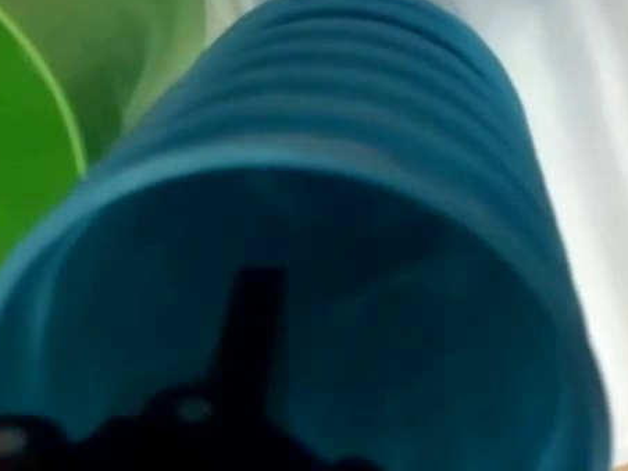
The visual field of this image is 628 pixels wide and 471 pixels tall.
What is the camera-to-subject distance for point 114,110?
0.20 metres

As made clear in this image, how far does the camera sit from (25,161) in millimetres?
283

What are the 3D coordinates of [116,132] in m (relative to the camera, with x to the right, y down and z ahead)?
(-0.038, -0.020, 0.200)

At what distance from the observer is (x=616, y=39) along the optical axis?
315mm

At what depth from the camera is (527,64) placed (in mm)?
320

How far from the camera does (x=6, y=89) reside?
284 mm

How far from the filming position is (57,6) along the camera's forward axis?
0.657 feet

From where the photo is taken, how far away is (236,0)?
1.054ft

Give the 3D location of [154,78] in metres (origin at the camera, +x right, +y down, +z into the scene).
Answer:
(-0.038, -0.037, 0.244)

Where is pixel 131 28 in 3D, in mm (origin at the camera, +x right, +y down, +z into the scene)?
(-42, -48, 237)

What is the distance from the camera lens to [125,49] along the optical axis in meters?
0.23

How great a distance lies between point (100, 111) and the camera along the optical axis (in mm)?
194
